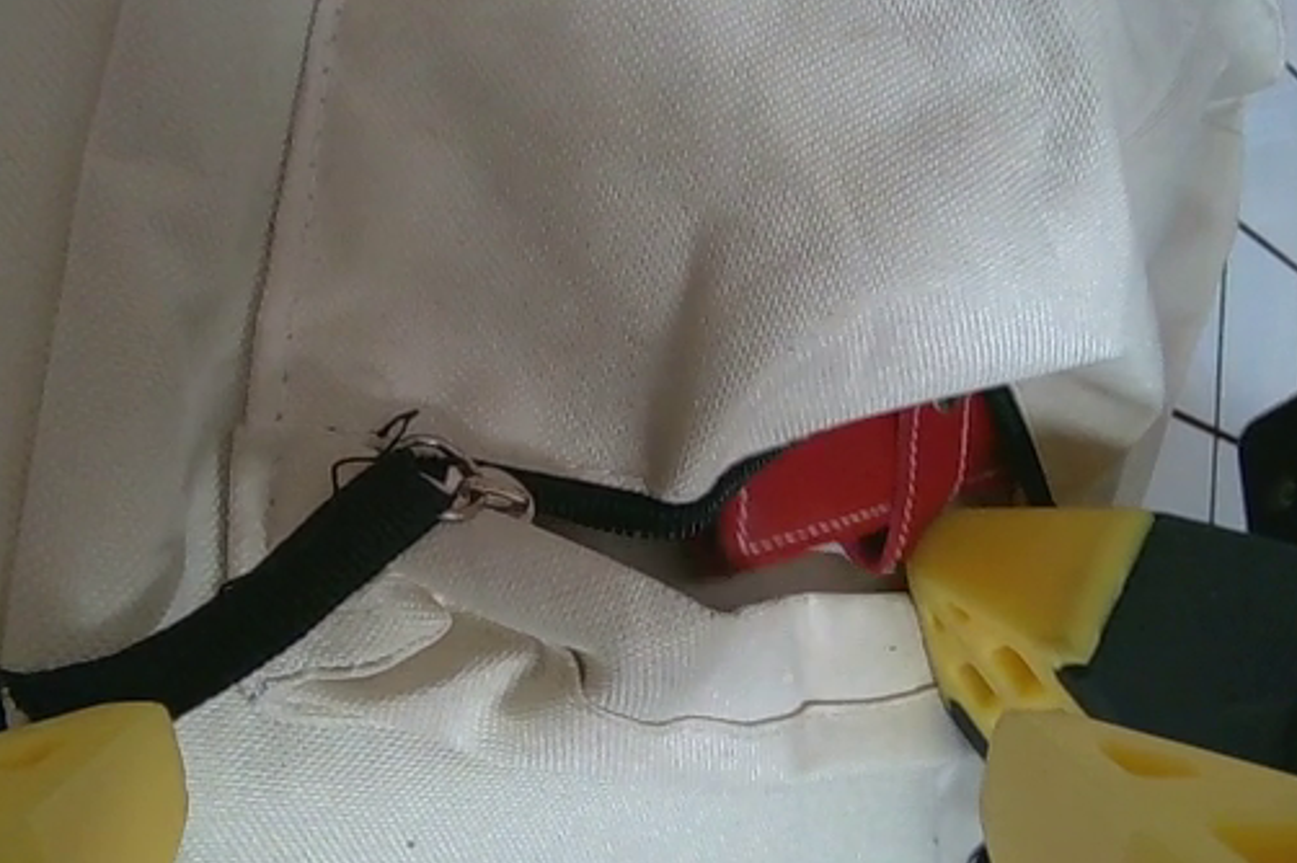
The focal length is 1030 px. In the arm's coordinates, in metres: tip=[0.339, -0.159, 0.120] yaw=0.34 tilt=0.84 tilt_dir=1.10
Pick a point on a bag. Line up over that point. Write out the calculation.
Bag: at (642, 120)
Where the gripper would land: (363, 678)
Offset right in the image ≈ 0.028 m
Offset up in the image ≈ 0.072 m
Image right, in the arm's axes = (cos(yaw), sin(yaw)) = (cos(0.34), sin(0.34)) = (0.943, 0.333)
Image up, in the arm's axes = (-sin(yaw), cos(yaw)) = (-0.333, 0.943)
Move = offset right * image right + offset up * image up = 0.028 * (0.943, 0.333) + 0.072 * (-0.333, 0.943) = (0.002, 0.077) m
Goal = tip + move = (0.339, -0.159) + (0.002, 0.077) = (0.341, -0.082) m
Length of the move = sqrt(0.002^2 + 0.077^2) = 0.077 m
Lined up to begin with (within 0.02 m)? 0.077 >= 0.02, so no
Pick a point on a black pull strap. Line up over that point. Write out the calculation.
Black pull strap: at (388, 507)
Where the gripper would land: (363, 678)
Offset right in the image ≈ -0.005 m (measured in the arm's xy plane; from this camera angle, the point appears right of the landing spot)
Offset up in the image ≈ 0.022 m
Image right, in the arm's axes = (cos(yaw), sin(yaw)) = (cos(0.34), sin(0.34)) = (0.943, 0.333)
Image up, in the arm's axes = (-sin(yaw), cos(yaw)) = (-0.333, 0.943)
Move = offset right * image right + offset up * image up = -0.005 * (0.943, 0.333) + 0.022 * (-0.333, 0.943) = (-0.012, 0.019) m
Goal = tip + move = (0.339, -0.159) + (-0.012, 0.019) = (0.327, -0.140) m
Length of the move = sqrt((-0.012)^2 + 0.019^2) = 0.022 m
Lined up to begin with (within 0.02 m)? 0.022 >= 0.02, so no
